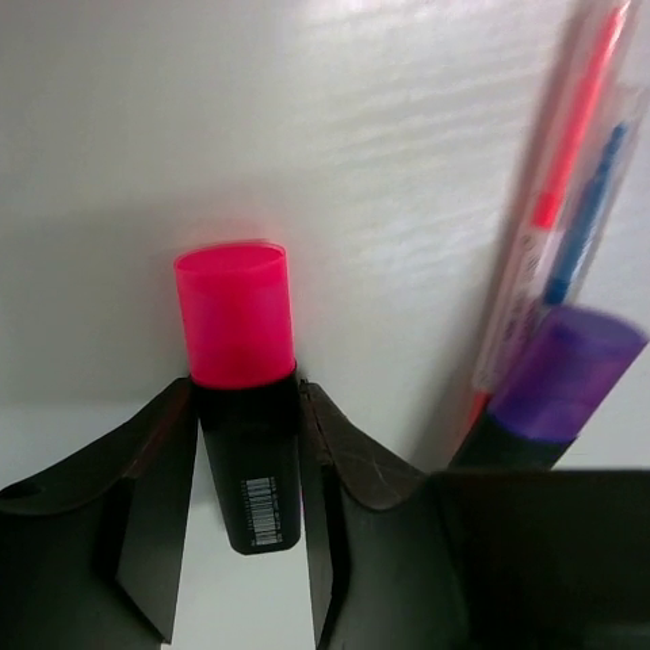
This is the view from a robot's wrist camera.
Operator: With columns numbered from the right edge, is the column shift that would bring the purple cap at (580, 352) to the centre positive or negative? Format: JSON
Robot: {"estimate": "positive"}
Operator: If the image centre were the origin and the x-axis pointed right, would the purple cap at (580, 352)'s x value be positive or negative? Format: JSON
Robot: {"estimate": "positive"}
